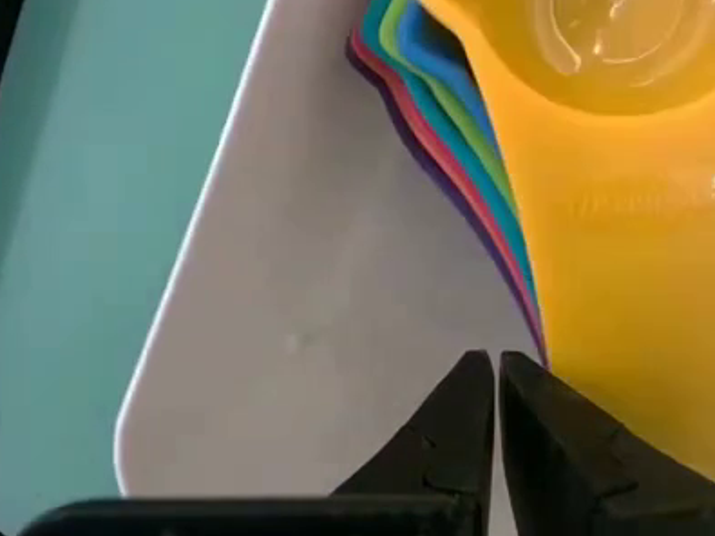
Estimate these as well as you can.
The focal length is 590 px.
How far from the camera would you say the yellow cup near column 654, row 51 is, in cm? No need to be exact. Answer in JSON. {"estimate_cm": 9}
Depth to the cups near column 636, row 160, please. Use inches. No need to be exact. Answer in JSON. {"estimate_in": 3}
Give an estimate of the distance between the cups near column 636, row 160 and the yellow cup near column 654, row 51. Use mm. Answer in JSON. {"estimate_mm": 22}
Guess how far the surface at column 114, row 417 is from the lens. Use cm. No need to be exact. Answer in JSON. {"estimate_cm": 22}
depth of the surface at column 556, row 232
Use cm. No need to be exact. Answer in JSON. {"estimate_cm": 9}
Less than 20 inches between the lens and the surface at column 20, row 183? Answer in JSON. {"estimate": true}
